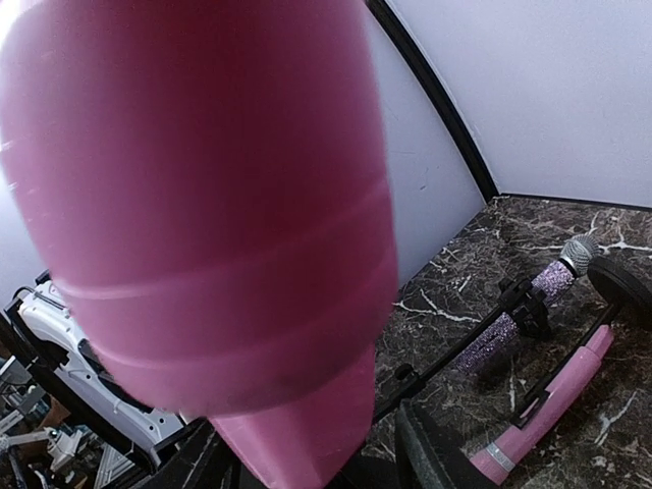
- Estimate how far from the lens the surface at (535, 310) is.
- 12.6 inches
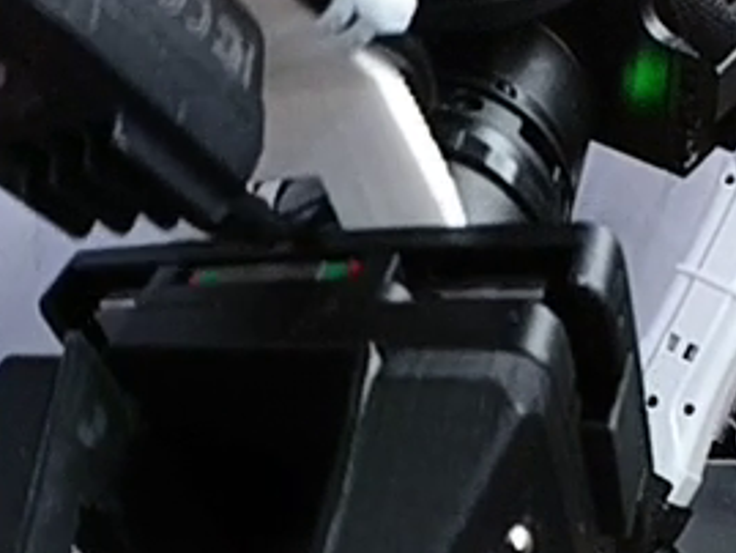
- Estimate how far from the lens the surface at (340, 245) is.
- 5.5 inches
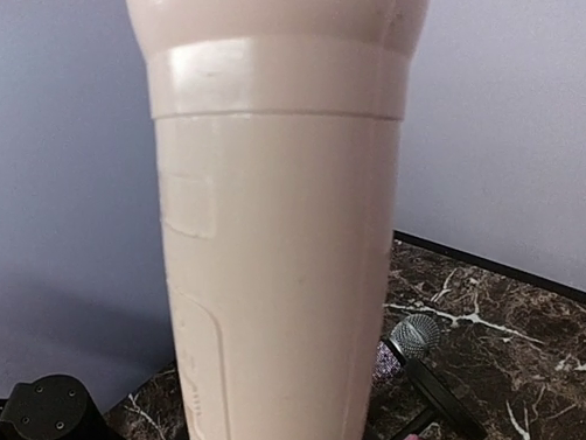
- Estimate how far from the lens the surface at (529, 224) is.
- 18.1 inches
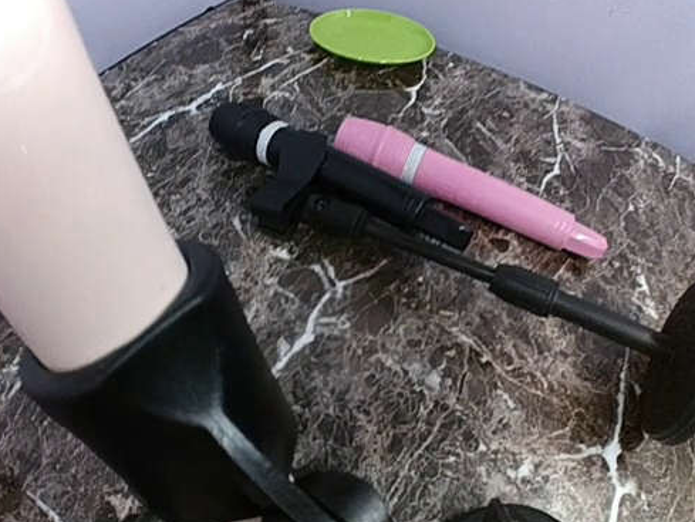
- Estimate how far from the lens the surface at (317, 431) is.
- 10.5 inches
